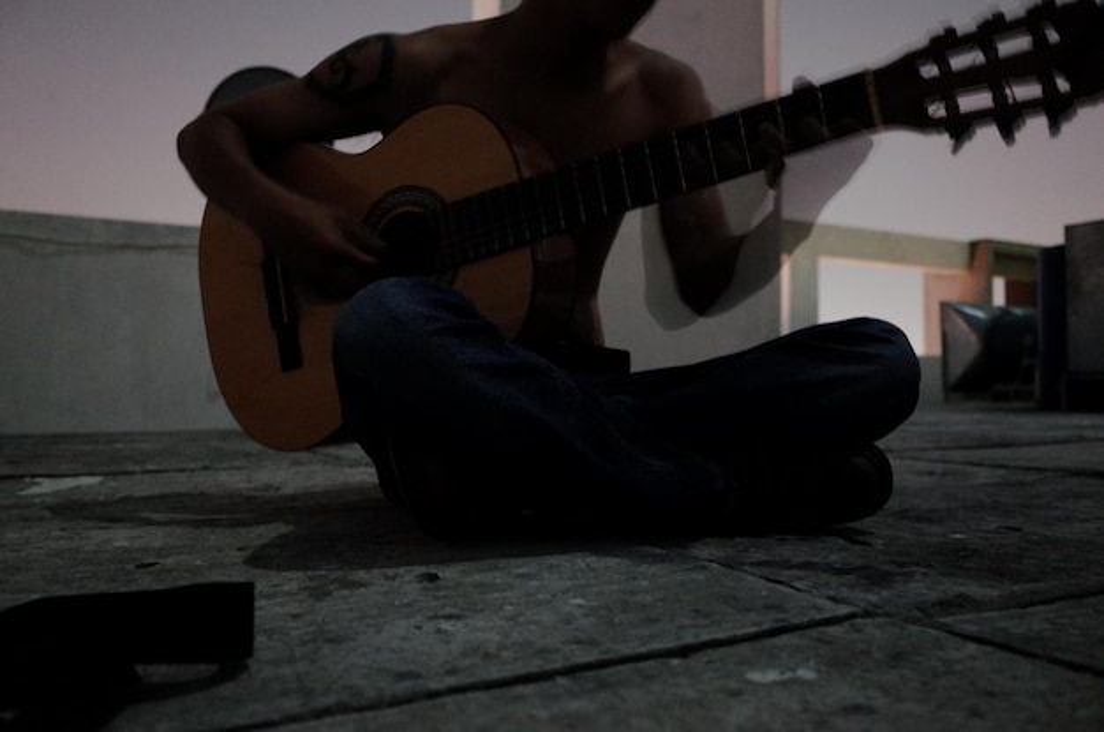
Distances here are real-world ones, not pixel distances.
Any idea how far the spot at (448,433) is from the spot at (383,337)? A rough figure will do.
Around 10 cm
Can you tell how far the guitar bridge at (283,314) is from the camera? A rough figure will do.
Around 137 cm
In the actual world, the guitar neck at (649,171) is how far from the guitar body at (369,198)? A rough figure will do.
Around 32 cm
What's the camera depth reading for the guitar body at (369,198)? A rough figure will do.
Around 131 cm
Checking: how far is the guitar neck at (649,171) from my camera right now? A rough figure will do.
Around 117 cm
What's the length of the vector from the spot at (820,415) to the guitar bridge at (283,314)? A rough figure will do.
Around 62 cm
